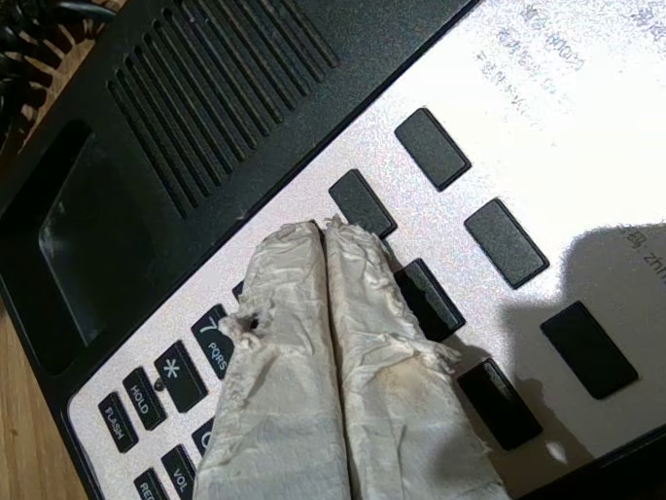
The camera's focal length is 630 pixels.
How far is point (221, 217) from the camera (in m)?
0.142
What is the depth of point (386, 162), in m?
0.121
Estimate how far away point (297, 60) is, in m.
0.131
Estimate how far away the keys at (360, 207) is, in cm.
12.8
